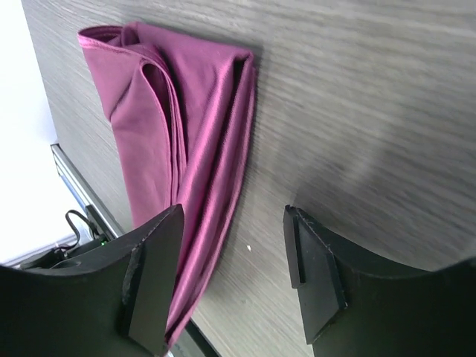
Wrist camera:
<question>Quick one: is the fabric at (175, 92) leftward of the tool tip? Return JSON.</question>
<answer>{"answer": true}</answer>
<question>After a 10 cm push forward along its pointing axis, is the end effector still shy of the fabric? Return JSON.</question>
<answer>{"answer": false}</answer>
